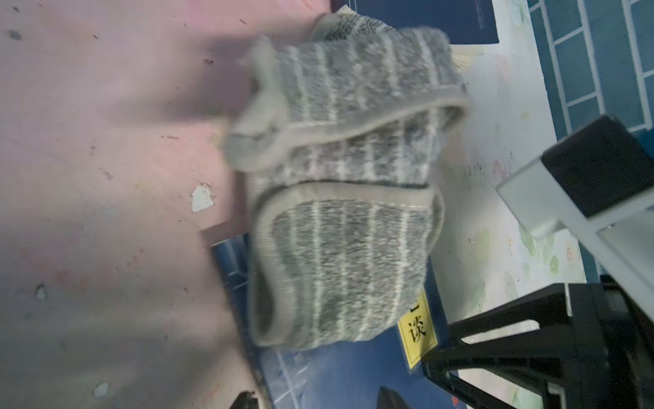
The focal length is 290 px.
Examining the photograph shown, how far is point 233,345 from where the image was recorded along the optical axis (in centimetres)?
11.6

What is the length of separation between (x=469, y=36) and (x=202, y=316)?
0.249 meters

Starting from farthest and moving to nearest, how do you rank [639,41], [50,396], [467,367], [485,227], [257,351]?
1. [639,41]
2. [485,227]
3. [467,367]
4. [257,351]
5. [50,396]

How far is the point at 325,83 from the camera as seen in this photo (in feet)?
0.347

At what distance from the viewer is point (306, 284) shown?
115 mm

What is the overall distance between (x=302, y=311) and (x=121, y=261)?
0.069m

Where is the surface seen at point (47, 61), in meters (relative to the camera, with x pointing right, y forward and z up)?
(-0.094, 0.098, 0.045)

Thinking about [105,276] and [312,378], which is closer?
[105,276]

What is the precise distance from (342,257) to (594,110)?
1.850ft

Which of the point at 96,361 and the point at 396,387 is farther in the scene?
the point at 396,387

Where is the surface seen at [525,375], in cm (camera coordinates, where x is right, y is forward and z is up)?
(10.6, 14.9, -8.5)

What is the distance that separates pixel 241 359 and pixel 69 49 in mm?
126

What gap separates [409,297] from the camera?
0.124m

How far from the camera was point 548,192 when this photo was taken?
0.400 ft

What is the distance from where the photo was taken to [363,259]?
117mm

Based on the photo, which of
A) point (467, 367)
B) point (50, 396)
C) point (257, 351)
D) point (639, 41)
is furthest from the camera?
point (639, 41)

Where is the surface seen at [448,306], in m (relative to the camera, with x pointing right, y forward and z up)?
(0.093, 0.217, -0.074)

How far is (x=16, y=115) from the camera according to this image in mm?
90

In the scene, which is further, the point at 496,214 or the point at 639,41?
the point at 639,41

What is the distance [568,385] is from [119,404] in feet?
0.596

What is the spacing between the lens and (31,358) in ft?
0.263

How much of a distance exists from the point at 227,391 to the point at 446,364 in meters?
0.130

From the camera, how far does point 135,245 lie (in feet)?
0.335
